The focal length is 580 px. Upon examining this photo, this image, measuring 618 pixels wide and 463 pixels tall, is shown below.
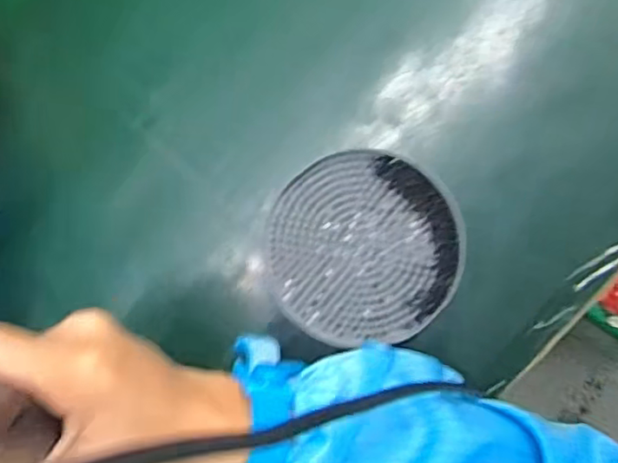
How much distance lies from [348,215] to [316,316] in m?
0.064

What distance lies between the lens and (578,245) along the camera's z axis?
0.355 meters

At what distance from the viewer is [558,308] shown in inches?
13.74

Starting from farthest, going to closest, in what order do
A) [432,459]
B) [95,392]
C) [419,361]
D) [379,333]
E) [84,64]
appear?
[84,64]
[379,333]
[419,361]
[432,459]
[95,392]

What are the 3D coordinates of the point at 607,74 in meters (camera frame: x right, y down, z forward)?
(0.182, -0.096, 0.363)

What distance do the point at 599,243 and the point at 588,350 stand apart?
0.726m

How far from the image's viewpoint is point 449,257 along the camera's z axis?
345 mm

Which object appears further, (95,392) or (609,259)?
(609,259)

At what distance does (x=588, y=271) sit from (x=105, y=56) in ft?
1.170

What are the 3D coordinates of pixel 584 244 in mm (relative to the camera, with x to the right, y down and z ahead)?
(164, 8, 354)

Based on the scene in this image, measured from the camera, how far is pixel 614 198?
0.355 metres

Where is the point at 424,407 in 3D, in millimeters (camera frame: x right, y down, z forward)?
(57, 88, 294)

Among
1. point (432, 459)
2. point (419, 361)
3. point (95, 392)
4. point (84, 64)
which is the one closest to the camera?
point (95, 392)

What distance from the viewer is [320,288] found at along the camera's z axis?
0.355 m

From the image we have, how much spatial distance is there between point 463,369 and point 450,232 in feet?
0.299

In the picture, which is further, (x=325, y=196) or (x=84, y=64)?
(x=84, y=64)

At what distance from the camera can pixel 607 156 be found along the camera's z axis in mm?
358

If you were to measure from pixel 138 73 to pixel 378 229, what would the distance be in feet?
0.737

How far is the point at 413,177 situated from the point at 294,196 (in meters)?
0.072

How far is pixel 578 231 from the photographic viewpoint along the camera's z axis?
1.172 feet

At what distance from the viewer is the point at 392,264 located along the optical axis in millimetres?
352

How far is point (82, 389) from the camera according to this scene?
219mm

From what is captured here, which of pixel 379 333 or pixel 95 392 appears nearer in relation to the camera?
pixel 95 392
